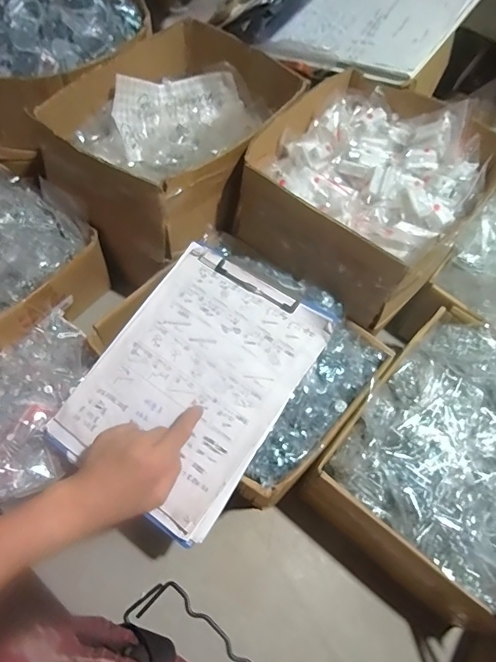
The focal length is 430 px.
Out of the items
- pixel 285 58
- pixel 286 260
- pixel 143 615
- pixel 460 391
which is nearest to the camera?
pixel 143 615

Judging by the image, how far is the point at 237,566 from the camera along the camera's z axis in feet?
1.724

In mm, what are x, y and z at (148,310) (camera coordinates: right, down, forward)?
(-125, -24, 530)

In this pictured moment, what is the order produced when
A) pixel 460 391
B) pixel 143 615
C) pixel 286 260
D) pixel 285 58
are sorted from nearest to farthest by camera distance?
1. pixel 143 615
2. pixel 460 391
3. pixel 286 260
4. pixel 285 58

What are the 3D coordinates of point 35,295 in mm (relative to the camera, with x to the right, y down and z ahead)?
(-281, -46, 555)

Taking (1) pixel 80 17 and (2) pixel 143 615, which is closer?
(2) pixel 143 615

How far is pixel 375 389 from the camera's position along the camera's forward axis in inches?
21.13

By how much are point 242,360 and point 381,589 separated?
338 mm

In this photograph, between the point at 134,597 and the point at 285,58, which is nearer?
the point at 134,597

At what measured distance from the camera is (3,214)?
0.600 m

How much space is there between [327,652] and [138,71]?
84.7cm

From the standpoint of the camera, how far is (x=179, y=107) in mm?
728

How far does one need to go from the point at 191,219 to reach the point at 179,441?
0.303m

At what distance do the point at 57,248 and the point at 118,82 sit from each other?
260 mm

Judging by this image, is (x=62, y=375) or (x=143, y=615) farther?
(x=62, y=375)

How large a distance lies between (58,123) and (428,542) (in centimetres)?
70.3

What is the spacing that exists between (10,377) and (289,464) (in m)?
0.357

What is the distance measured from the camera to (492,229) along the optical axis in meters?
0.640

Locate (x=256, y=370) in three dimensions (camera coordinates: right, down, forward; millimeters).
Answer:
(10, 47, 493)

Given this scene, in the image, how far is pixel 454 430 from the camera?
49.6 cm

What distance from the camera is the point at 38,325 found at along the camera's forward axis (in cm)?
58.9

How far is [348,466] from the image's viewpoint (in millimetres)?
493

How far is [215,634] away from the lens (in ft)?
1.558
